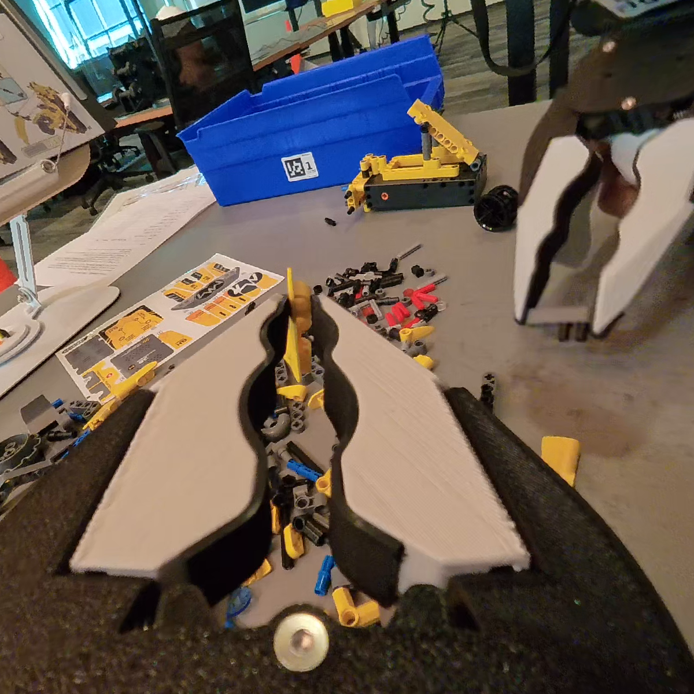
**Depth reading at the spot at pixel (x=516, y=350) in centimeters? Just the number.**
27.6

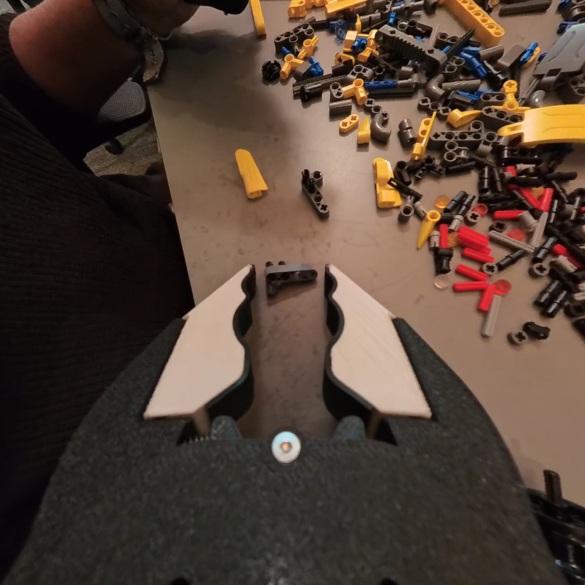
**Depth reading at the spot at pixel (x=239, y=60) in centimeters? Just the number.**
21.2

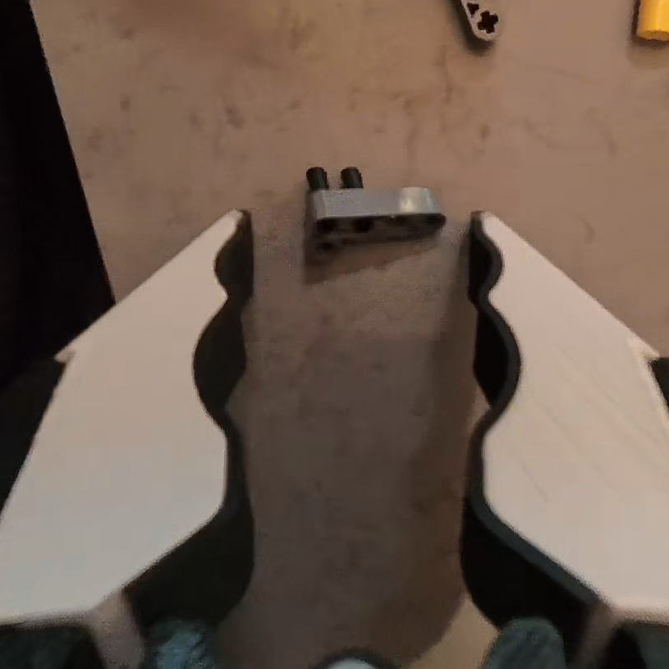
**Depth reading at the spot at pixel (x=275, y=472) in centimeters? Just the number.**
17.0

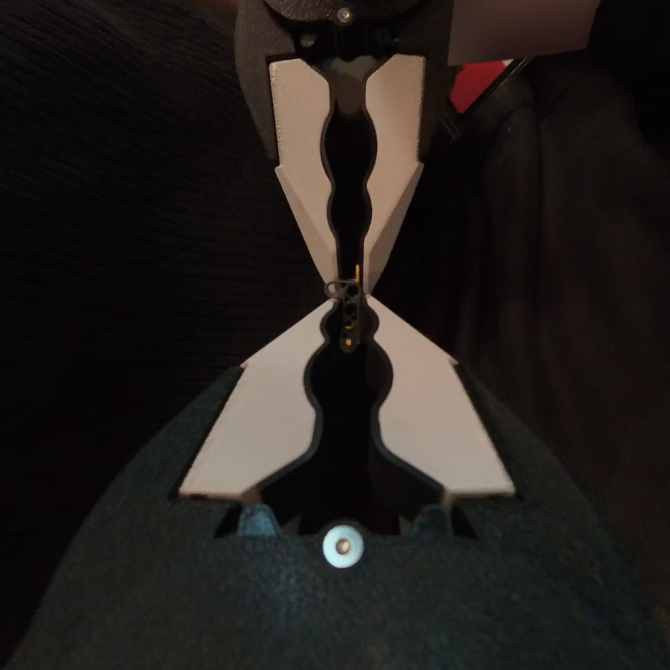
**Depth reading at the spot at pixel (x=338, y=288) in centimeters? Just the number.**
15.1

